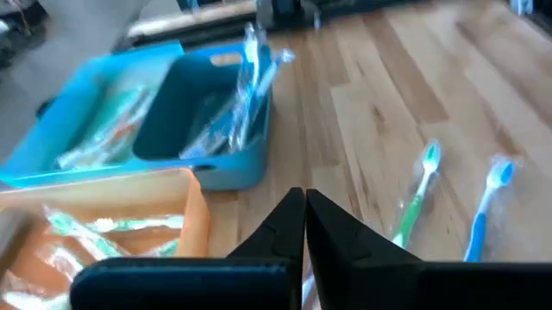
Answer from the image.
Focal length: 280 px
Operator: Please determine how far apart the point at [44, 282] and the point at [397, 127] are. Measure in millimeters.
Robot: Best guess: 431 millimeters.
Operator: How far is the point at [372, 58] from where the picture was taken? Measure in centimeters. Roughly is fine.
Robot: The camera is 44 centimeters from the point at [372, 58].
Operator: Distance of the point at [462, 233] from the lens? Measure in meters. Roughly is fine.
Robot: Depth: 0.25 meters.
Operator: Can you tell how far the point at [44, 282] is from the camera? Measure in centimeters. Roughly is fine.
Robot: Around 29 centimeters.
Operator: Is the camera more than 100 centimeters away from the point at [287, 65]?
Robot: No
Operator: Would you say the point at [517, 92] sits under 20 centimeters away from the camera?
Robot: No
